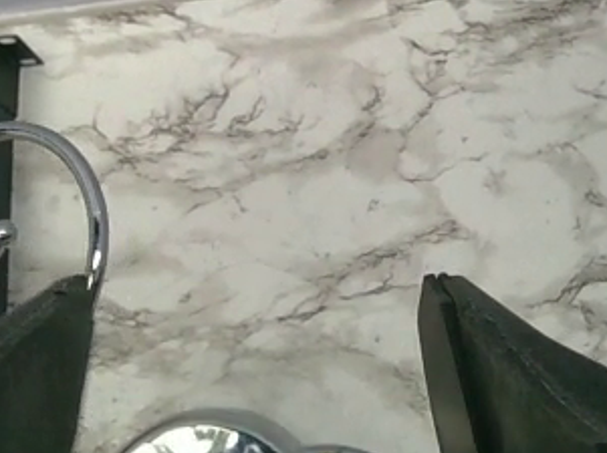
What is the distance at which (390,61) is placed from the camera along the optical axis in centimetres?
53.2

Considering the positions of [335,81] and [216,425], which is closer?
[216,425]

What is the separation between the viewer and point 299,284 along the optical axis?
1.642 feet

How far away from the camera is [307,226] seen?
50.9cm

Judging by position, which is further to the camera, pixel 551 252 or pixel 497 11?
pixel 497 11

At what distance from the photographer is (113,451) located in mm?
489

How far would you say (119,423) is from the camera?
1.613 ft

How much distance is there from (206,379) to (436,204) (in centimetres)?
18.1

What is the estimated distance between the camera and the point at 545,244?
488 mm

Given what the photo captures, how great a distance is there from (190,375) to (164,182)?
0.423 ft

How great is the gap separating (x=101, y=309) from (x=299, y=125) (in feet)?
0.578

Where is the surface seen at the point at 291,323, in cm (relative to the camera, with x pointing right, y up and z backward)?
(-0.8, -6.0, -49.5)

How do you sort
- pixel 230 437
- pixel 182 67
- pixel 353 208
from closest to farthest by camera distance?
pixel 230 437
pixel 353 208
pixel 182 67

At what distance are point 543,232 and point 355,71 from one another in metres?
0.162

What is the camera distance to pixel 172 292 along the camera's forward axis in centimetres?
50.8

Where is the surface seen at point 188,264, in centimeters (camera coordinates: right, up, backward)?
(-7.4, -2.4, -51.2)

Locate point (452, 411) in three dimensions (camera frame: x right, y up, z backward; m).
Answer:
(0.024, -0.030, -0.131)

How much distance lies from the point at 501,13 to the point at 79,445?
39.3cm

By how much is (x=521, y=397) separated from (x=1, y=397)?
0.065m

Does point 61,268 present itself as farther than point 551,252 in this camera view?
Yes

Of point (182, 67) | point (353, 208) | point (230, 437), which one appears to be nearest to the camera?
point (230, 437)

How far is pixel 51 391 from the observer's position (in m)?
0.123

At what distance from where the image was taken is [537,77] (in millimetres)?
516
